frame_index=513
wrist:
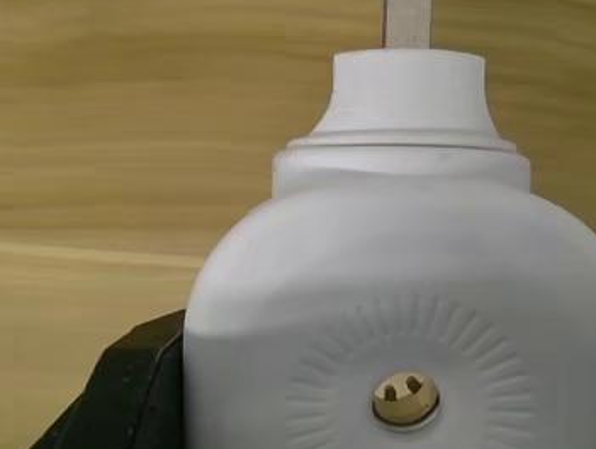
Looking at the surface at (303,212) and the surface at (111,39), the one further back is the surface at (111,39).
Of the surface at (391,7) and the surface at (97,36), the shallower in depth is the surface at (391,7).
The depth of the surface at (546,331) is 7.5 centimetres.
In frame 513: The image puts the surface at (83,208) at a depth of 18.4 centimetres.
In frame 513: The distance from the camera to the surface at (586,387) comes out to 7.6 centimetres.
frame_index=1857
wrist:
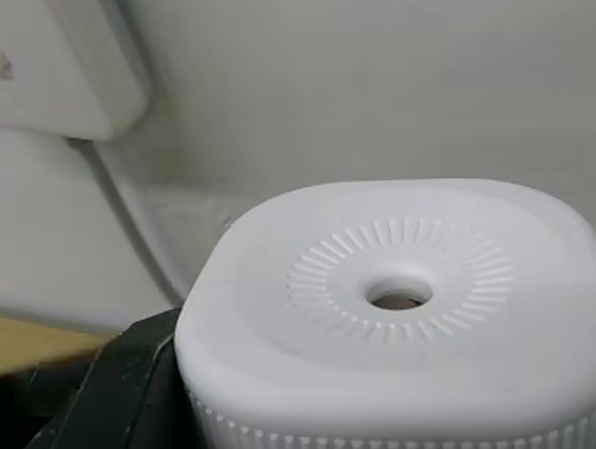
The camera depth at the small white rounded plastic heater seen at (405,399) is 6.5 centimetres.
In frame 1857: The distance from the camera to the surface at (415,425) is 6.5 centimetres.
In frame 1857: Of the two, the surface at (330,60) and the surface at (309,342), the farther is the surface at (330,60).
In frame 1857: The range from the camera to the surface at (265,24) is 24.3 centimetres.
